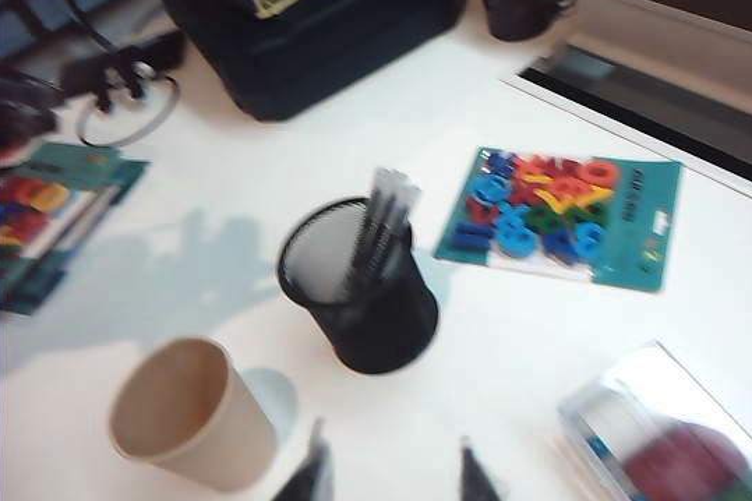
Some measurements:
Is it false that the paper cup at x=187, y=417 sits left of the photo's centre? no
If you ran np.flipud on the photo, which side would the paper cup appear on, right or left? left
